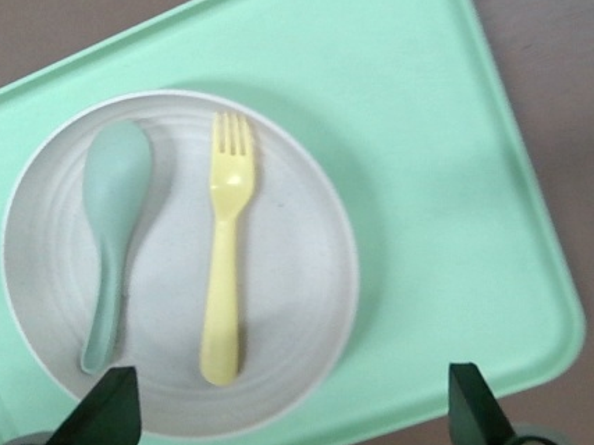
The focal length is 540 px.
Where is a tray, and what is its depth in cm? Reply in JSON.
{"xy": [438, 120], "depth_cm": 29.0}
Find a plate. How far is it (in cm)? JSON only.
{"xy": [284, 260], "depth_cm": 30.7}
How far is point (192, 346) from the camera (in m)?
0.319
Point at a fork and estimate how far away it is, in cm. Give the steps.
Location: (226, 246)
Opposite edges: (221, 386), (236, 113)
Size in pixels = √((236 - 221)² + (386 - 113)²) = 273 px
Physical size ≈ 16.0 cm
Distance from the camera = focal length · physical size / size in pixels = 540 · 16.0 / 273 = 31.6 cm
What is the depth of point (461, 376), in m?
0.138
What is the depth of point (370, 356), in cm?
31.4
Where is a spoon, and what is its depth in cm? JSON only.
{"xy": [111, 232], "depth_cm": 29.0}
